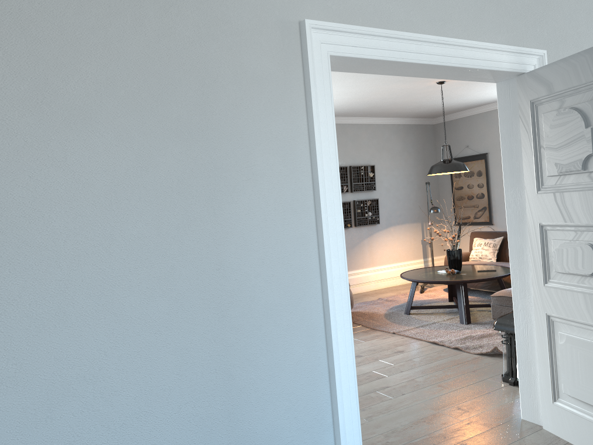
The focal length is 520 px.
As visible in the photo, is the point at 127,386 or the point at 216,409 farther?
the point at 216,409

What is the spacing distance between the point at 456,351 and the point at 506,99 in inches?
98.0

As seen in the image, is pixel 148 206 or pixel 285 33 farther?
pixel 285 33

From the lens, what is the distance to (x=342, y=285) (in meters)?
2.26

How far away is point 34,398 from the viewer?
166 centimetres

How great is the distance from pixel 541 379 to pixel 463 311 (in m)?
2.59

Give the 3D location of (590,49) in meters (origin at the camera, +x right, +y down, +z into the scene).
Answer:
(1.42, -0.83, 2.49)

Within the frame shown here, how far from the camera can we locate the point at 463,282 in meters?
5.56

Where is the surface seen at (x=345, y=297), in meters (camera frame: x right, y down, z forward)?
(0.21, 0.33, 2.27)

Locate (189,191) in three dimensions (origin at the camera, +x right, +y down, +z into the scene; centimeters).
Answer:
(-40, -11, 193)

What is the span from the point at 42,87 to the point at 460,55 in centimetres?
198

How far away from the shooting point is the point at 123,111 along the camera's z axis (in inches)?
71.6

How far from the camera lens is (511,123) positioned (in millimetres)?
3082

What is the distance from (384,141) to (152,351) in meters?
7.12

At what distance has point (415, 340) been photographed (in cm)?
516

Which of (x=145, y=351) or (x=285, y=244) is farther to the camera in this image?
(x=285, y=244)

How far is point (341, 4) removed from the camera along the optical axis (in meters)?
2.31

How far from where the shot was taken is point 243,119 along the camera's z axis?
6.74ft

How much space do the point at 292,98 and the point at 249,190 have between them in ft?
1.45

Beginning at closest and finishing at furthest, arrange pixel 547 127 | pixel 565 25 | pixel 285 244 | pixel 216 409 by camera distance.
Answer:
pixel 216 409 < pixel 285 244 < pixel 547 127 < pixel 565 25

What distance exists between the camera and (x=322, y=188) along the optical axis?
2186 mm

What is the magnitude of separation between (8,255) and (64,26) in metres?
0.78

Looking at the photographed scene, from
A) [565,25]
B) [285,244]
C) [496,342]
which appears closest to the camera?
[285,244]
